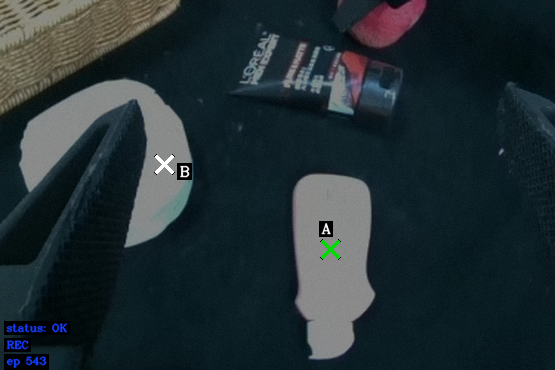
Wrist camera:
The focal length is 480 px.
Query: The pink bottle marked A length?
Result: approx. 0.113 m
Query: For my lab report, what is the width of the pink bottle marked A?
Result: approx. 0.047 m
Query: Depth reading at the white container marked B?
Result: approx. 0.298 m
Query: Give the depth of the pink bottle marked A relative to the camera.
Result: approx. 0.307 m
